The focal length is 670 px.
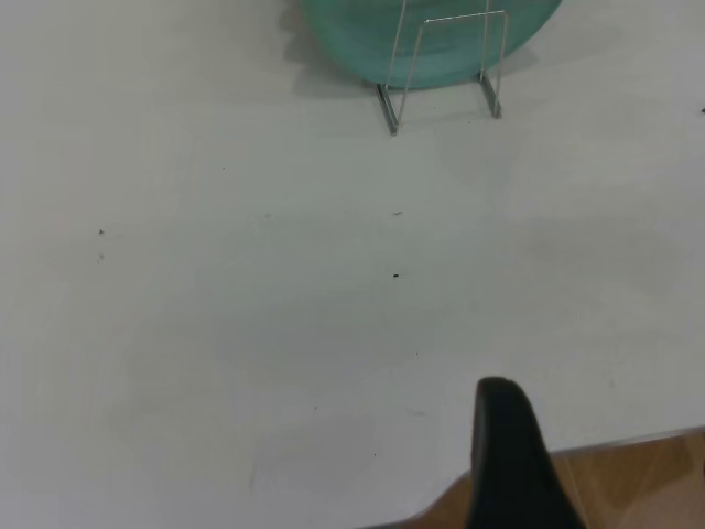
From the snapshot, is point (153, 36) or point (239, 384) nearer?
point (239, 384)

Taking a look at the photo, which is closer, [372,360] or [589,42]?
[372,360]

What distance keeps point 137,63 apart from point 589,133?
39.0 centimetres

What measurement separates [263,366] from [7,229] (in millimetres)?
227

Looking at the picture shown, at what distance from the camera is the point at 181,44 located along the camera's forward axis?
1.985ft

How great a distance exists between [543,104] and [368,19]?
18.2cm

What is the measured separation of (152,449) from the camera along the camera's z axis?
418 mm

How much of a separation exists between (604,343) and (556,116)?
211mm

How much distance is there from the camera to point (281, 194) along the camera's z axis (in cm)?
52.1

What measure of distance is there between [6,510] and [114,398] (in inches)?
3.37

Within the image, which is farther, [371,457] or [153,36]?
[153,36]

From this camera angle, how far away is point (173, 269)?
48.7 centimetres

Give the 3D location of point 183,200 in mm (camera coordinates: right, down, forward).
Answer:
(-136, -56, 520)

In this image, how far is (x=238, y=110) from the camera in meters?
0.566

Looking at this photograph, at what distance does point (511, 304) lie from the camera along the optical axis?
1.542ft

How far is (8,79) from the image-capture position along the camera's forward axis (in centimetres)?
58.2

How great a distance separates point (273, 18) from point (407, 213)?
0.811 feet

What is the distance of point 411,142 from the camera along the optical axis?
1.802ft

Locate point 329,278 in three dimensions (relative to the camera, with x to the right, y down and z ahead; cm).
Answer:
(-2.2, 0.4, 48.1)

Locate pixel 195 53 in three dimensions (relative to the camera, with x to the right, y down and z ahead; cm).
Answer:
(-14.5, -19.4, 60.0)

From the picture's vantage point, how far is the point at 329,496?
0.403m
